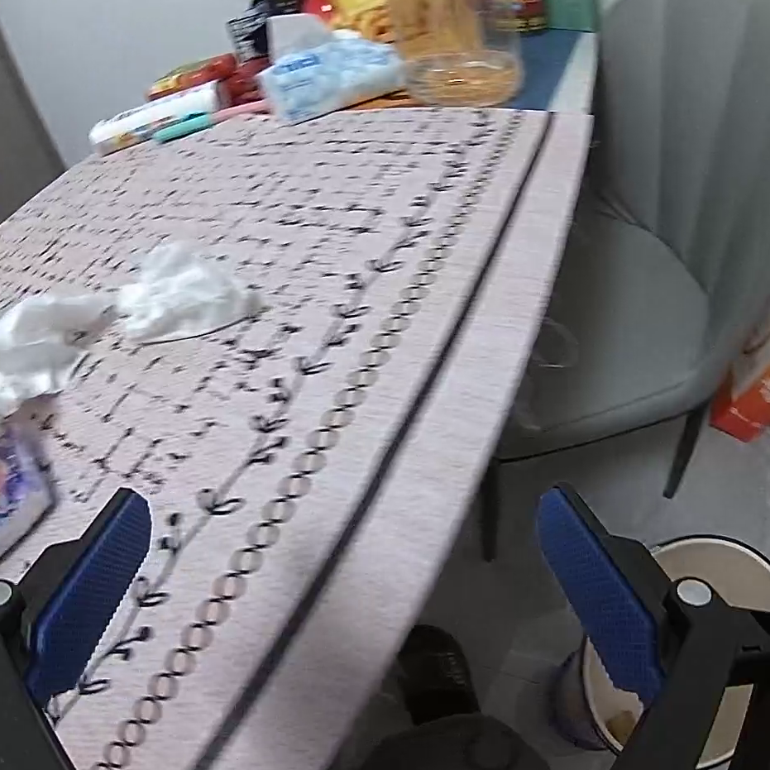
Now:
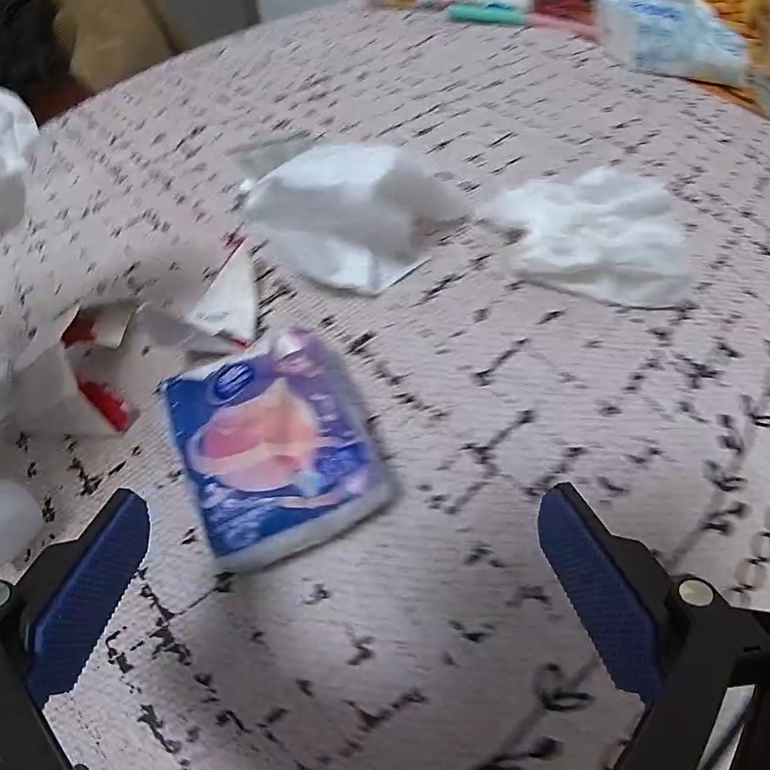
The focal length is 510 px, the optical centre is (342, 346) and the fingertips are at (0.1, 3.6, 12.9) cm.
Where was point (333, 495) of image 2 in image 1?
[12, 503]
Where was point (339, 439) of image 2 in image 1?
[14, 473]
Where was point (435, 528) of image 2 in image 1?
[77, 512]
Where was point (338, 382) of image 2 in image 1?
[24, 446]
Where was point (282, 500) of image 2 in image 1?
out of view
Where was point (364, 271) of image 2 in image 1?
[47, 381]
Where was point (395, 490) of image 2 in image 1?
[55, 497]
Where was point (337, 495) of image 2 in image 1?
[13, 503]
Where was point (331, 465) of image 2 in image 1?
[11, 487]
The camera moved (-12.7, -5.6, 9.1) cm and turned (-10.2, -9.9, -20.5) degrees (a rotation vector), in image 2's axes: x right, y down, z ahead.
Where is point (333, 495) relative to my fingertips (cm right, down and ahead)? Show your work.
In image 1: (12, 503)
Lens distortion: too large to triangulate
Depth by eye ≈ 13.4 cm
Right of the camera = (x − centre x) × depth / focal length = (333 − 342) × 13.4 / 510 = -0.2 cm
Down from the camera = (y − centre y) × depth / focal length = (495 − 346) × 13.4 / 510 = 3.9 cm
From the fingertips = (right, down, depth) − fingertips = (-0.2, 3.9, 13.4) − (0.1, 3.6, 12.9) = (-0.3, 0.3, 0.5) cm
Between the fingers? yes
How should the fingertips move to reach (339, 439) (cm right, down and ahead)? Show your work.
In image 1: (14, 473)
Lens distortion: too large to triangulate
Depth by eye ≈ 14.4 cm
Right of the camera = (x − centre x) × depth / focal length = (339 − 342) × 14.4 / 510 = -0.1 cm
Down from the camera = (y − centre y) × depth / focal length = (439 − 346) × 14.4 / 510 = 2.6 cm
From the fingertips = (right, down, depth) − fingertips = (-0.1, 2.6, 14.4) − (0.1, 3.6, 12.9) = (-0.2, -1.0, 1.5) cm
Between the fingers? no
